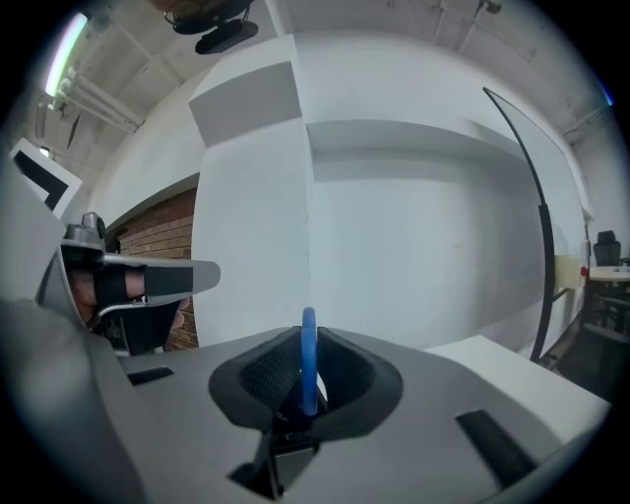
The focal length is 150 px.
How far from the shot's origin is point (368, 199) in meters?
0.53

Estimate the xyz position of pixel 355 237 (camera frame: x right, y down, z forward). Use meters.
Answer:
(0.155, -0.054, 0.527)

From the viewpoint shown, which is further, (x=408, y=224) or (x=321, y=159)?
(x=321, y=159)

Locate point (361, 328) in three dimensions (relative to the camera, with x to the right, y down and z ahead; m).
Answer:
(0.181, 0.283, 0.505)

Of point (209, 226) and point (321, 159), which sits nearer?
point (209, 226)

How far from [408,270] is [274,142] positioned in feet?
2.07

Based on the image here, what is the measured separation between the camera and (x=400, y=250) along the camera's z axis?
1.645ft

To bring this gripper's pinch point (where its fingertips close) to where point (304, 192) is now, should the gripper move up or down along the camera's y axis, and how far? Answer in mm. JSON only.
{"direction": "up", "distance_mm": 207}

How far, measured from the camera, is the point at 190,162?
525 millimetres

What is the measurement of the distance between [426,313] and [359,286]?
0.30 meters

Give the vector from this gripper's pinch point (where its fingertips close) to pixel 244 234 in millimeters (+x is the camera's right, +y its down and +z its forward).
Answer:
(-181, -102, 280)

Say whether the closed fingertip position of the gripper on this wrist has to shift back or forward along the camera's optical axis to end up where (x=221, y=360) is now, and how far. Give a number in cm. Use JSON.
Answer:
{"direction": "back", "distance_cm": 5.4}

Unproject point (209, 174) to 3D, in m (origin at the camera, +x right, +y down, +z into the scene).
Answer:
(-0.369, -0.277, 0.431)

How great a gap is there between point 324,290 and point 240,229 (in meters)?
0.35

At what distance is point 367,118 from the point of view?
1.266ft

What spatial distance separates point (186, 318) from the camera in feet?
2.10

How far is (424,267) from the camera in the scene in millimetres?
484

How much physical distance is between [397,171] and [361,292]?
502 millimetres

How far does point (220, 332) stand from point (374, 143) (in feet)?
2.87

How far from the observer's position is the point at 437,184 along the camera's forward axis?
0.49 m

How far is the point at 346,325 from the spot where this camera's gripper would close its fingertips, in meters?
0.48

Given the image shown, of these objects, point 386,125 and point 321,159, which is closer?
point 386,125

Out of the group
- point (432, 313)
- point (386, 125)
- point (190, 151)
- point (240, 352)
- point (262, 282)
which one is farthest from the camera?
point (190, 151)

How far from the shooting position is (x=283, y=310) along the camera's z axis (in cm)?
35.6

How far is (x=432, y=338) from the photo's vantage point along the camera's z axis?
1.511ft

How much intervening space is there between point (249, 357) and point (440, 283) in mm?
672

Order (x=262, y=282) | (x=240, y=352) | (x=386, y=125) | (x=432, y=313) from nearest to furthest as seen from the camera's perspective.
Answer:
(x=240, y=352), (x=262, y=282), (x=386, y=125), (x=432, y=313)
